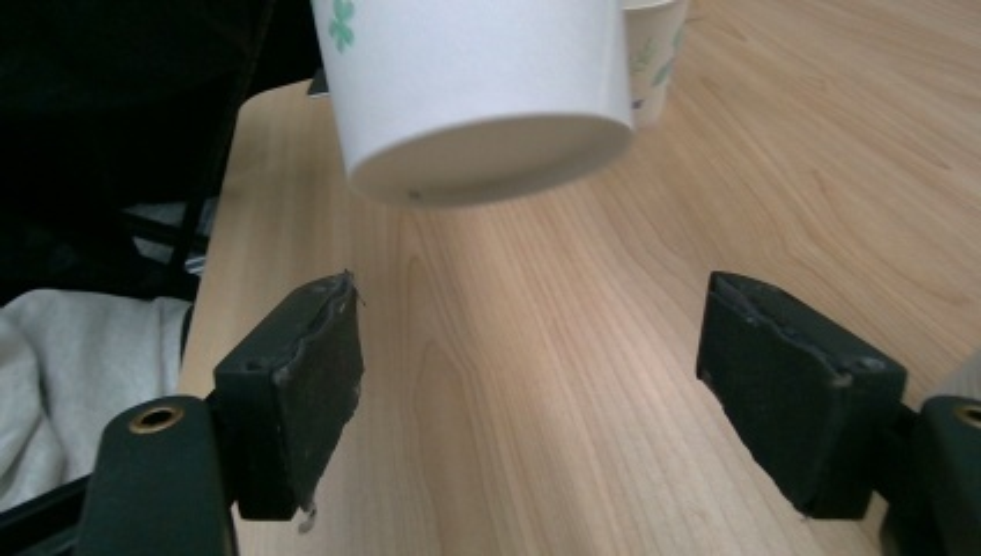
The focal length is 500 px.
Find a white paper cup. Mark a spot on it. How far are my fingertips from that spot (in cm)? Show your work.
Where the fingertips would meet: pixel (528, 316), depth ~ 11.2 cm
White paper cup: pixel (482, 96), depth ~ 7.6 cm
Forward = object depth - fingertip depth = 7.6 - 11.2 = -3.6 cm
Right of the fingertips ~ -1.0 cm
Down from the fingertips ~ -3.6 cm
Straight-line distance = sqrt(forward**2 + right**2 + down**2) = sqrt((-3.6)**2 + (-1.0)**2 + (-3.6)**2) = 5.2 cm
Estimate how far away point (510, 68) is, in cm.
7.5
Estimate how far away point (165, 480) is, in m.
0.054
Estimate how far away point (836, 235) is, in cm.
24.2
